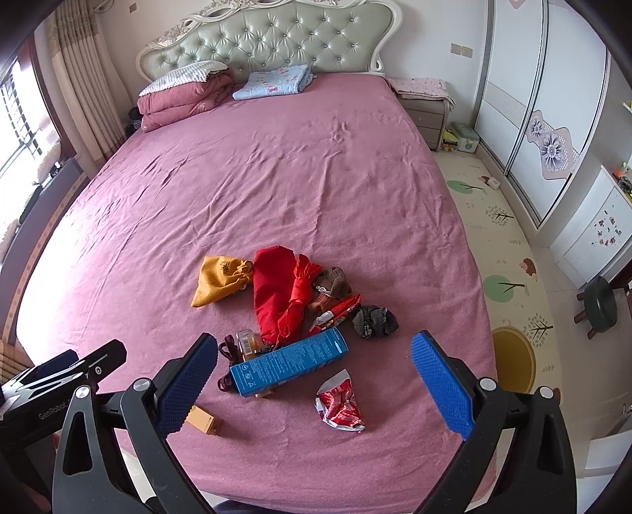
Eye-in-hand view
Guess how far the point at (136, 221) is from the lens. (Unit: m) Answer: The point at (136, 221) sits about 0.650 meters away.
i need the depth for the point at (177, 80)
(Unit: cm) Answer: Roughly 100.1 centimeters from the viewpoint.
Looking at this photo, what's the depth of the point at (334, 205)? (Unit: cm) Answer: Estimated at 58.0 centimeters.
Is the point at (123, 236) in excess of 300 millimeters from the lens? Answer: Yes.
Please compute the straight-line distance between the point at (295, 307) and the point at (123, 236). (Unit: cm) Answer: Around 67.4 centimeters.
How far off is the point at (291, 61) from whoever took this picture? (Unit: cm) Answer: Somewhere near 128.7 centimeters.
